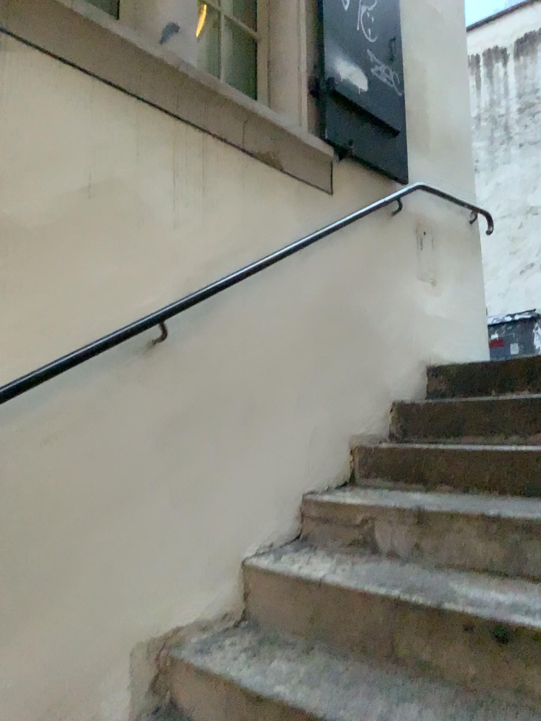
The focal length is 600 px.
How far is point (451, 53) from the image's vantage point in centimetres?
345

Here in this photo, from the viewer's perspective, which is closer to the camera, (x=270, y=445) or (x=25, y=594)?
(x=25, y=594)

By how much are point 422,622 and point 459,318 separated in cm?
194

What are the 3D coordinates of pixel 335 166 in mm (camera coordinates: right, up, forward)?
(277, 784, 2510)

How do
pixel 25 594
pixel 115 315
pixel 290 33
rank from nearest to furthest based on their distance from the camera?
pixel 25 594, pixel 115 315, pixel 290 33

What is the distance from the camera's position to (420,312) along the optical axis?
288 cm

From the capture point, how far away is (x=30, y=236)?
147 cm

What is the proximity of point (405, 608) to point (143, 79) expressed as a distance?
1.65 meters

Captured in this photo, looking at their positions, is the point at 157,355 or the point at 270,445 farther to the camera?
the point at 270,445

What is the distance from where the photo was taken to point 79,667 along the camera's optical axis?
143cm

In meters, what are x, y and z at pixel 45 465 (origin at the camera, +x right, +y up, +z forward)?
(-0.54, -0.27, 1.44)

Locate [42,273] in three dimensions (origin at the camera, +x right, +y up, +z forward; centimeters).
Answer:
(-56, 20, 148)

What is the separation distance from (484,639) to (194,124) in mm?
1683

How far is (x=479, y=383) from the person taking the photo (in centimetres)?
252

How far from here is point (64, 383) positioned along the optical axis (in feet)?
4.92

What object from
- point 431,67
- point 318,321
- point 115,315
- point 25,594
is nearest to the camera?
point 25,594

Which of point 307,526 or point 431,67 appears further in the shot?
point 431,67

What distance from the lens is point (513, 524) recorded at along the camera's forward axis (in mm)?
1590

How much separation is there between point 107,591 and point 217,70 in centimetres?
195

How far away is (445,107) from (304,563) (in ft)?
8.96

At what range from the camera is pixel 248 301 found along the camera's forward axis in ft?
6.73

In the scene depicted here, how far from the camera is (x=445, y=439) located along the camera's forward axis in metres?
2.21

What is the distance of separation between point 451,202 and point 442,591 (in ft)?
7.85
